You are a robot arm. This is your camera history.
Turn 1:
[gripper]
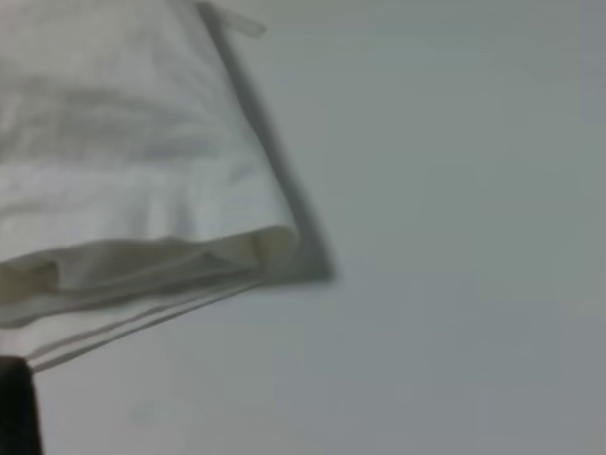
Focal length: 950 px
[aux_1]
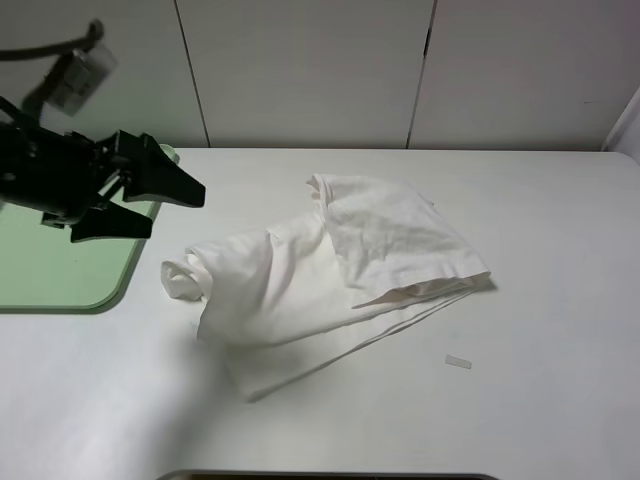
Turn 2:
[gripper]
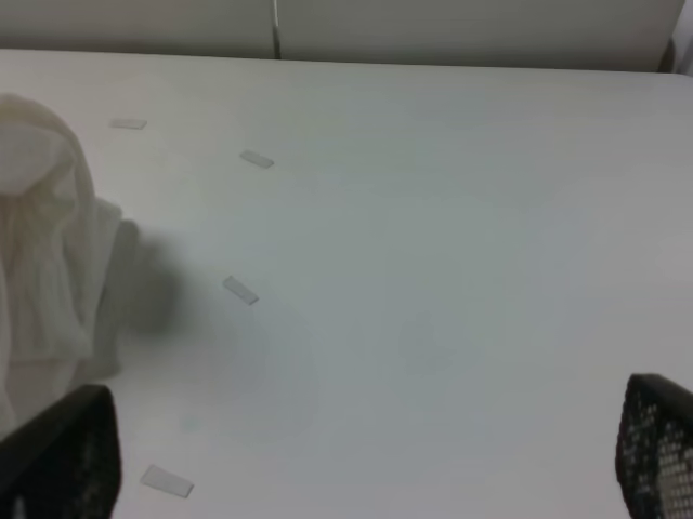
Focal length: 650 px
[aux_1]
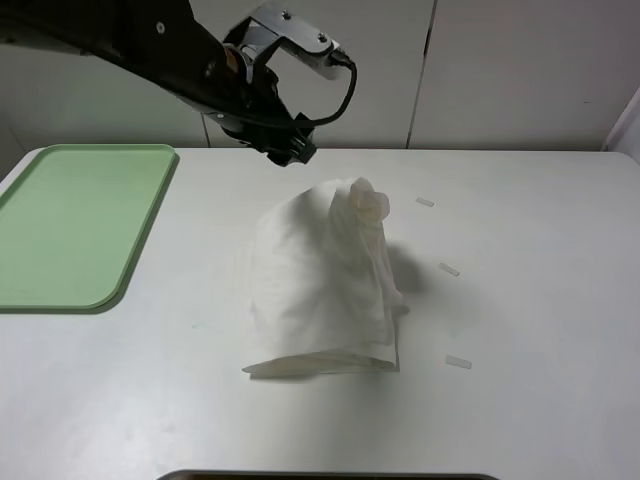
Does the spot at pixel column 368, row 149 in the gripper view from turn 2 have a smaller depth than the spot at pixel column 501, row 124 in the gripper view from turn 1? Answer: no
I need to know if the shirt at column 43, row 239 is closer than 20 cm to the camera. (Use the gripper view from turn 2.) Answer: no
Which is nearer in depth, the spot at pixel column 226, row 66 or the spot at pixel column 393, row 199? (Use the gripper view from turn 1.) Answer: the spot at pixel column 393, row 199
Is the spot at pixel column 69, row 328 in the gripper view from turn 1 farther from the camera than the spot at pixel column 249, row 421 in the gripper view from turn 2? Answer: yes
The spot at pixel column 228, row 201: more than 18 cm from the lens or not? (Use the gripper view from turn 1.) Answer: yes
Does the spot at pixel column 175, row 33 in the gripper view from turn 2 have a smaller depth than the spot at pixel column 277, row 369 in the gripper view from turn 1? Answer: no
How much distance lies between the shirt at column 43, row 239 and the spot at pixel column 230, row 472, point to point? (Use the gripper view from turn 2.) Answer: roughly 15.1 cm
